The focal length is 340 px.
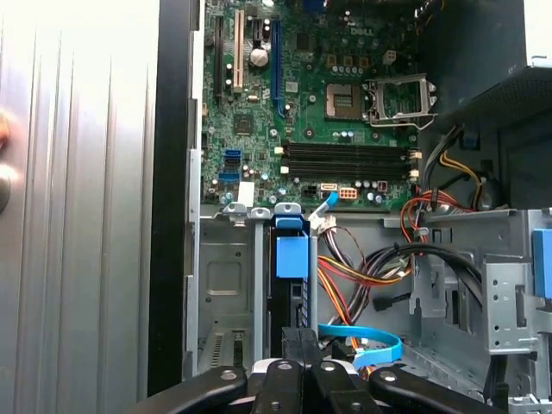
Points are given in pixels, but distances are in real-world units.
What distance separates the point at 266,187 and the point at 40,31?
0.30 meters

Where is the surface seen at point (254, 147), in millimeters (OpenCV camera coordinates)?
(-21, -69, 362)

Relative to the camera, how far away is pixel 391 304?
379 millimetres

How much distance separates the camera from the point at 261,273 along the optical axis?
0.726ft

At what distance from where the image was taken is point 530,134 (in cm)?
35.8

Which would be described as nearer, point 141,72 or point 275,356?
point 275,356

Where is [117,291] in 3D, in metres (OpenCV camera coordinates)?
(-0.165, 0.082, 0.359)

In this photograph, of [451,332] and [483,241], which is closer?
[483,241]

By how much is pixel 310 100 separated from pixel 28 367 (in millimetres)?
403

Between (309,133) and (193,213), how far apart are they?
0.670ft

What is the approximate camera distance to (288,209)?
22.3 cm

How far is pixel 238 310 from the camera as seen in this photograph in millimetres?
364

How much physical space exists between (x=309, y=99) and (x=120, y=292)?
0.29 metres

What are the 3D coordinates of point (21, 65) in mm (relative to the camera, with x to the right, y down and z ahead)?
(-271, -159, 363)

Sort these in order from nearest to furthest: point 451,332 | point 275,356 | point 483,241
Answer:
point 275,356 < point 483,241 < point 451,332

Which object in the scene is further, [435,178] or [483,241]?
[435,178]

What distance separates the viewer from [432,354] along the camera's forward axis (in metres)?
0.33

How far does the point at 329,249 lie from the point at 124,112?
266 millimetres

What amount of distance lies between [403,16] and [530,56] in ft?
0.59

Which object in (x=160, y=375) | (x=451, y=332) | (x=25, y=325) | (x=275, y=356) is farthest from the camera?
(x=25, y=325)

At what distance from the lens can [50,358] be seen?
347mm

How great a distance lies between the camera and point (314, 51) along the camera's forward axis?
37.6 cm

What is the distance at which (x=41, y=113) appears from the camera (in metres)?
0.36
